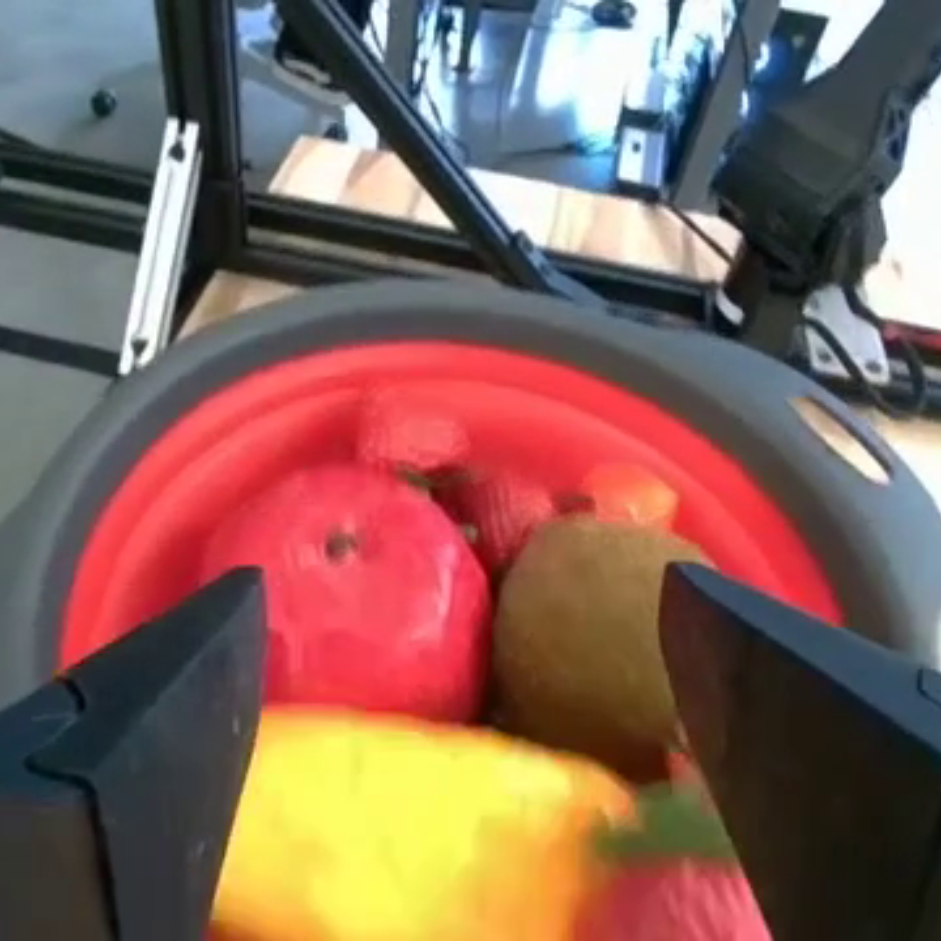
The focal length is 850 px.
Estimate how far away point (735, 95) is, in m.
1.680
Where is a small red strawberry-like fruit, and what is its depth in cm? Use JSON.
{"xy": [411, 435], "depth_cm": 23.3}
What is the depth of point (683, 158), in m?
1.838
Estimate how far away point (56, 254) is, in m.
1.928
